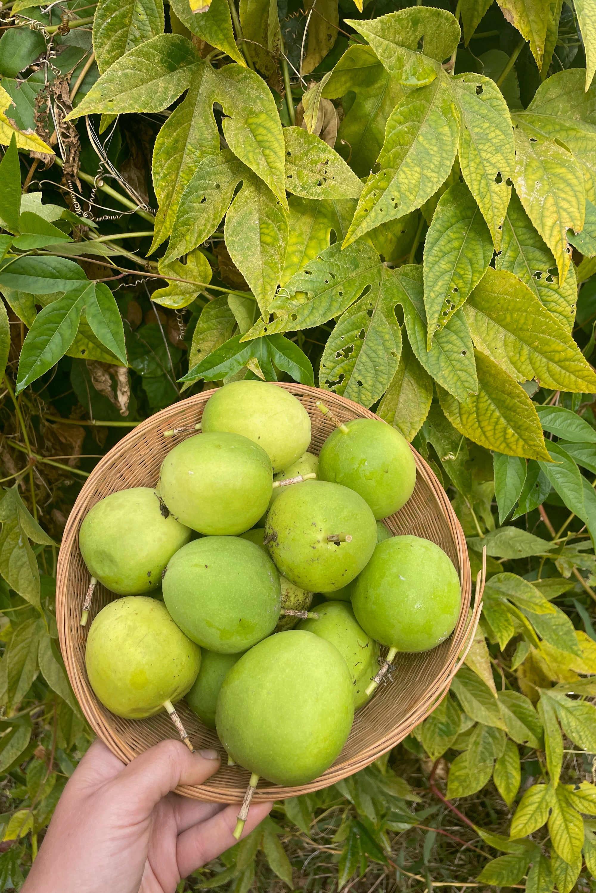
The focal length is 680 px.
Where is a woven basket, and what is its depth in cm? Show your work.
Position in the image: (385, 702)
Endpoints: (63, 545), (453, 670)
Size in pixels = √((453 − 63)² + (670 − 545)²) = 410 px
Real size ≈ 27.6 cm
Distance = focal length × real size / size in pixels = 680 × 27.6 / 410 = 45.8 cm
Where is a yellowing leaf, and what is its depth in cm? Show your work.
Position in the image: (484, 146)
Endpoints: (475, 74), (499, 246)
Size in pixels = √((499 − 475)² + (246 − 74)²) = 174 px
Real size ≈ 11.1 cm
Distance = focal length × real size / size in pixels = 680 × 11.1 / 174 = 43.4 cm
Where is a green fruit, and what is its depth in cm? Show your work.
Position in the image: (287, 708)
Endpoints: (265, 776), (310, 633)
Size in pixels = √((310 − 265)² + (776 − 633)²) = 150 px
Real size ≈ 8.2 cm
Distance = focal length × real size / size in pixels = 680 × 8.2 / 150 = 37.2 cm
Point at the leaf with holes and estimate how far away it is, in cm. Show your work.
Position in the image: (410, 157)
Endpoints: (346, 245), (448, 79)
Size in pixels = √((448 − 346)² + (245 − 79)²) = 195 px
Real size ≈ 12.3 cm
Distance = focal length × real size / size in pixels = 680 × 12.3 / 195 = 42.9 cm
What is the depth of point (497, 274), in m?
0.463
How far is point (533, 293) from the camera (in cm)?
45.5
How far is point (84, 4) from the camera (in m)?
0.468
